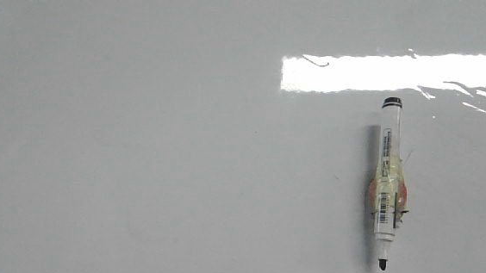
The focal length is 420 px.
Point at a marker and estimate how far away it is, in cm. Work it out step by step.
Location: (389, 189)
Opposite edges: (384, 100), (390, 247)
Size in pixels = sqrt((390 - 384)^2 + (247 - 100)^2) = 147 px
Real size: about 12.0 cm
Distance = focal length * real size / size in pixels = 420 * 12.0 / 147 = 34.3 cm
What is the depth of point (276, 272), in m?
0.327
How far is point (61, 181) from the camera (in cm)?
35.3
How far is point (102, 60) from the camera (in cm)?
39.1
